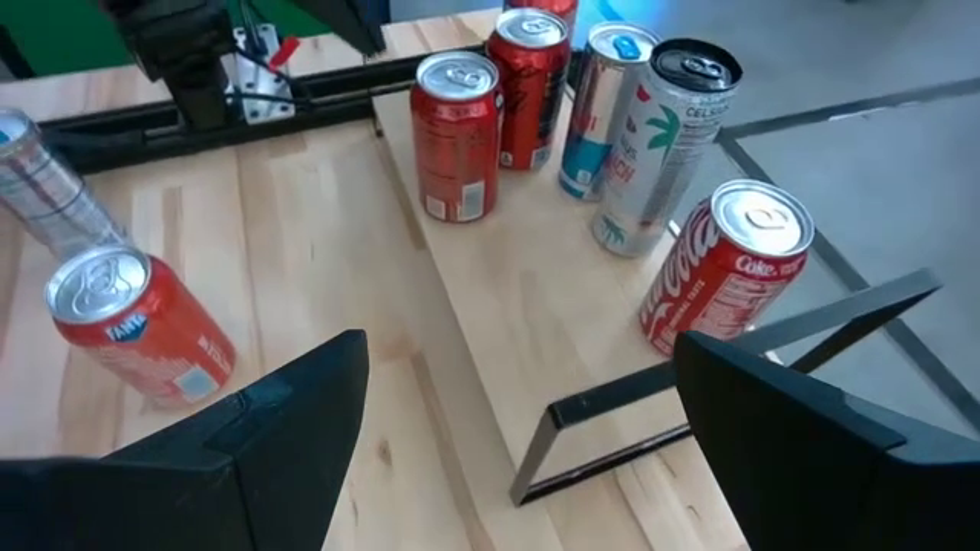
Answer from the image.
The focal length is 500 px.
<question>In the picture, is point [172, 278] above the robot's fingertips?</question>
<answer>Yes</answer>
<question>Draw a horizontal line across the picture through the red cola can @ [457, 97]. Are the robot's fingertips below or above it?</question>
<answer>Below</answer>
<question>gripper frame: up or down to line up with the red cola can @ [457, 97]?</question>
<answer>up</answer>
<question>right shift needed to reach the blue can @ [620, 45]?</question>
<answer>Yes</answer>
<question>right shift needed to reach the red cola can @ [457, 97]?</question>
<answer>No</answer>
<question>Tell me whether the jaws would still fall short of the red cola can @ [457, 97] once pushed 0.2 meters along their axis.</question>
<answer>Yes</answer>
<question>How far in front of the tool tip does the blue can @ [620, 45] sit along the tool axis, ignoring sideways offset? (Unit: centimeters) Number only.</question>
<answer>27.4</answer>
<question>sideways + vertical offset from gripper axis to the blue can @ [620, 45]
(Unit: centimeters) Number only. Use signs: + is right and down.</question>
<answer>(8.1, -8.1)</answer>
